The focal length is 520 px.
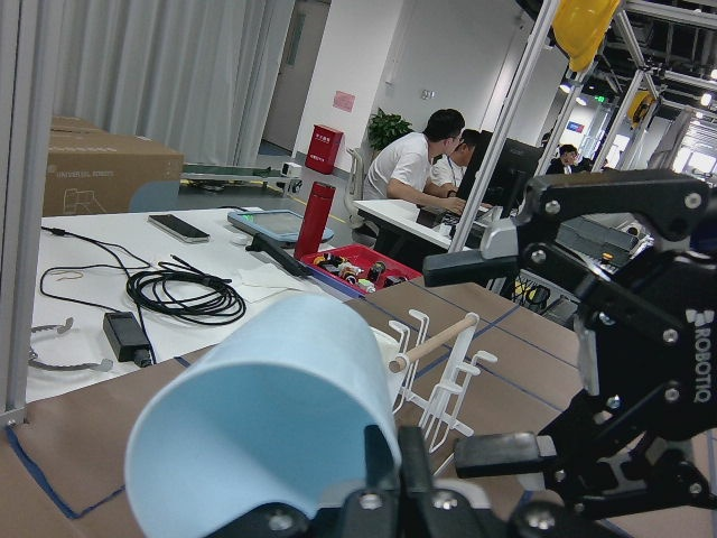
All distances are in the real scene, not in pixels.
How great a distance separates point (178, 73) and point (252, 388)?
4156 mm

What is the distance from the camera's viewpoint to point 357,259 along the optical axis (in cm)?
152.4

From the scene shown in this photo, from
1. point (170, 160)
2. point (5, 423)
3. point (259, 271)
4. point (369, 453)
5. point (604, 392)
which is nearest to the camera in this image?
point (369, 453)

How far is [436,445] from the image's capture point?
0.725 meters

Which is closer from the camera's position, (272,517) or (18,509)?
(272,517)

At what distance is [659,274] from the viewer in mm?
193

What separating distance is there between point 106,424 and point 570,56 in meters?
1.756

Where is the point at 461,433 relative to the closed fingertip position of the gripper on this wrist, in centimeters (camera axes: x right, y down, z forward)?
(13.5, 18.3, 61.0)

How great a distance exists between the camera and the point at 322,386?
8.05 inches

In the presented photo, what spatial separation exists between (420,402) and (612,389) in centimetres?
61.4

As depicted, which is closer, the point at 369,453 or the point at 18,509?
the point at 369,453

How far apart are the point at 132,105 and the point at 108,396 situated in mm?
3569

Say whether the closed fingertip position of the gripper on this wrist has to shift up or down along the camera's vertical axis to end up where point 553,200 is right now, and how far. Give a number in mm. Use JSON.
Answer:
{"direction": "up", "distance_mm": 83}

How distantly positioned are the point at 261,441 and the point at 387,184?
2639 mm

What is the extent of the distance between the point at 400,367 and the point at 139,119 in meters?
3.792

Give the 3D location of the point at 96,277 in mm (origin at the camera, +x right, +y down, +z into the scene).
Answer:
(-520, 12, 1021)

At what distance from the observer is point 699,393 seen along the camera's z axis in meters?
0.201

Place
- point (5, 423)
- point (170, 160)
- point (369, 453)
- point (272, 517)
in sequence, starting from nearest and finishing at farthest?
1. point (272, 517)
2. point (369, 453)
3. point (5, 423)
4. point (170, 160)

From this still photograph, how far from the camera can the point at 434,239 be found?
2106 millimetres

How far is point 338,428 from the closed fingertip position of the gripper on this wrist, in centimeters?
4.0

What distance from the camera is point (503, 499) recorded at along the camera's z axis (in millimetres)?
666

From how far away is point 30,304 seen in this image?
1.614ft

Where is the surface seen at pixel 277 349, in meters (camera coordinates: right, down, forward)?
(-0.023, 0.021, 0.141)

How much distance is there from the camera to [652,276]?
194 mm

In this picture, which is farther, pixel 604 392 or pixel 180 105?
pixel 180 105

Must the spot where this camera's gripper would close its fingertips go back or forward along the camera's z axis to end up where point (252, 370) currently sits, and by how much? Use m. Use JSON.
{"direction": "forward", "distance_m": 0.034}

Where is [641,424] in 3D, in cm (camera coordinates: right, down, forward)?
(11.1, 6.1, 20.6)
